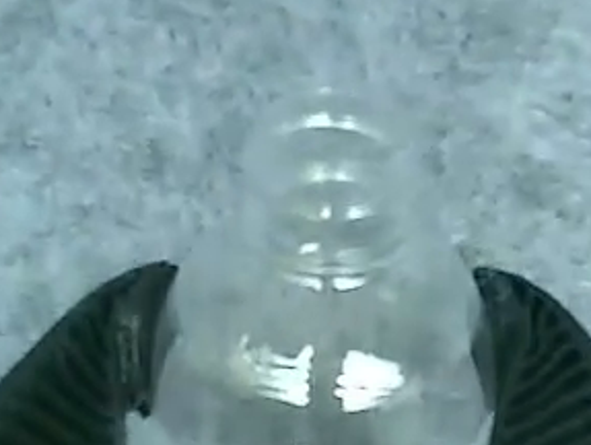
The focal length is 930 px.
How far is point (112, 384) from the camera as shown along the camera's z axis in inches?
4.12

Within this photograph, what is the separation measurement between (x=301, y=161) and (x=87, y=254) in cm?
3.6

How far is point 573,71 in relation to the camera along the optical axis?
0.110m

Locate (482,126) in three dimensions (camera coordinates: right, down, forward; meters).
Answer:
(0.024, -0.012, 0.116)

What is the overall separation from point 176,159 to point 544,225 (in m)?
0.050

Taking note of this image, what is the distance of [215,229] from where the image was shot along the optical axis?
0.415 ft

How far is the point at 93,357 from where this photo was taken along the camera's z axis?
10.7 centimetres

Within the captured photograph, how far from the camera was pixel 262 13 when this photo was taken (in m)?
0.111

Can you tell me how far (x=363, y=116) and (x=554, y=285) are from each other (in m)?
0.037

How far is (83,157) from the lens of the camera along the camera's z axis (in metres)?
0.127

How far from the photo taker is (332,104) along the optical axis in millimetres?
117

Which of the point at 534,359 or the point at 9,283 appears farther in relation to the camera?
the point at 9,283

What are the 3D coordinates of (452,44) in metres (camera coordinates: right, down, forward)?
(0.019, -0.022, 0.111)

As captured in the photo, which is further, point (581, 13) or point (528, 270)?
point (528, 270)

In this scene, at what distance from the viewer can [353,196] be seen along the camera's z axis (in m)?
0.119

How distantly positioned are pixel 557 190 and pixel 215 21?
0.161ft
